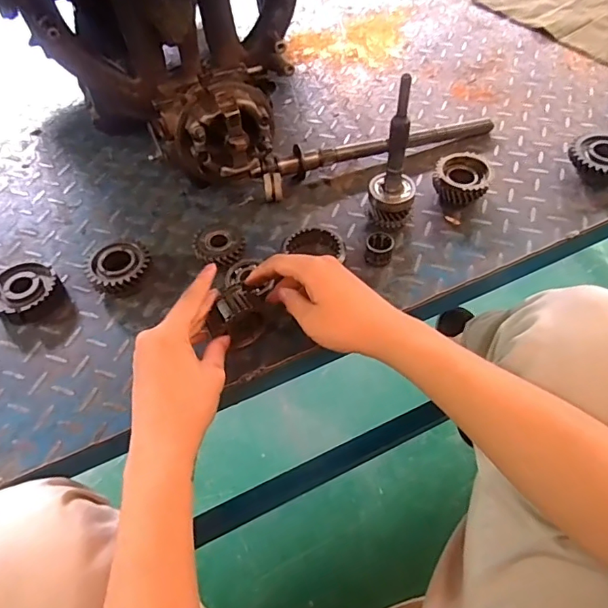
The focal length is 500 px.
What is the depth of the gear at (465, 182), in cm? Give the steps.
Edges: (432, 179), (490, 179)
True size ≈ 7.0 cm
Size in pixels = 490 − 432 = 58 px
Depth = focal length × true size ÷ size in pixels = 500 × 7.0 ÷ 58 = 60.3 cm
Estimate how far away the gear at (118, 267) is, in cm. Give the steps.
Edges: (85, 267), (149, 267)
True size ≈ 6.8 cm
Size in pixels = 149 − 85 = 64 px
Depth = focal length × true size ÷ size in pixels = 500 × 6.8 ÷ 64 = 53.1 cm
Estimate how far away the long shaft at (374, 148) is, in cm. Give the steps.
Edges: (264, 192), (489, 119)
True size ≈ 30.2 cm
Size in pixels = √((489 − 264)² + (192 − 119)²) = 237 px
Depth = focal length × true size ÷ size in pixels = 500 × 30.2 ÷ 237 = 63.7 cm
